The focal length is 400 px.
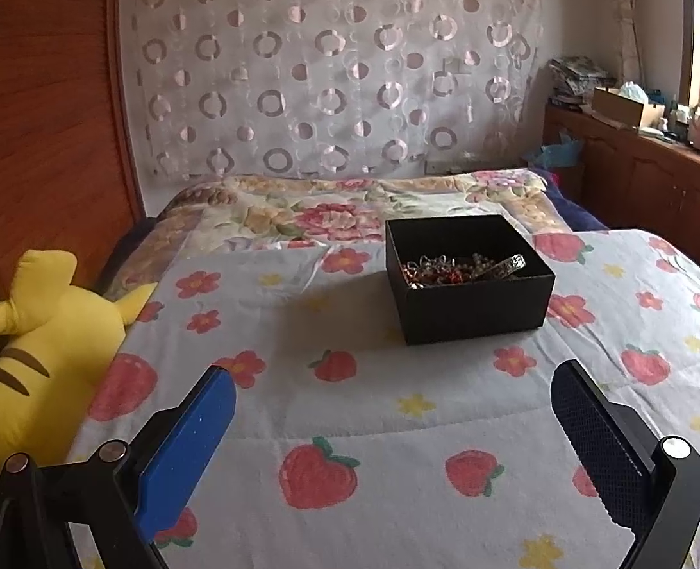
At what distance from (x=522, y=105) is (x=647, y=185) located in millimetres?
953

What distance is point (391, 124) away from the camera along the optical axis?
6.679 ft

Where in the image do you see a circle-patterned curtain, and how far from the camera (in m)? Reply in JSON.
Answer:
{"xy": [331, 56], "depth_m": 1.808}

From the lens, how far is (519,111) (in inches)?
77.80

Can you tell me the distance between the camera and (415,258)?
409 mm

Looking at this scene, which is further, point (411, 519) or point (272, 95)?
point (272, 95)

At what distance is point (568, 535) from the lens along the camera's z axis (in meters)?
0.17

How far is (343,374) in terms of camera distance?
0.989 feet

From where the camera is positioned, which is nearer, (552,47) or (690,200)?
(690,200)

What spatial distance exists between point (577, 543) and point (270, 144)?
2164mm

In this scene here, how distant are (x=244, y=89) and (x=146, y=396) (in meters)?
1.97

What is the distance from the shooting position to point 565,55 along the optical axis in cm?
180.7

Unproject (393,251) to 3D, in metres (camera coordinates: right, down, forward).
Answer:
(0.039, -0.030, 0.353)

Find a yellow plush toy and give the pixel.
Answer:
(35, 352)

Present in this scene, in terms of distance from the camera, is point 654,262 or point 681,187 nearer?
point 654,262

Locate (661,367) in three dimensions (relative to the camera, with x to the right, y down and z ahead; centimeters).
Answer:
(26.7, 7.9, 25.9)

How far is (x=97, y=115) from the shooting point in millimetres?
913

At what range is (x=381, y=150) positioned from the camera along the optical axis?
2109 millimetres

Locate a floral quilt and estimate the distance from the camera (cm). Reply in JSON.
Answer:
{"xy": [344, 203], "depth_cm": 131.6}

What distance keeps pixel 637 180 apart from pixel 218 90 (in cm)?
213.1

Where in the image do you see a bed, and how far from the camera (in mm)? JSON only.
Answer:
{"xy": [395, 461], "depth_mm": 232}
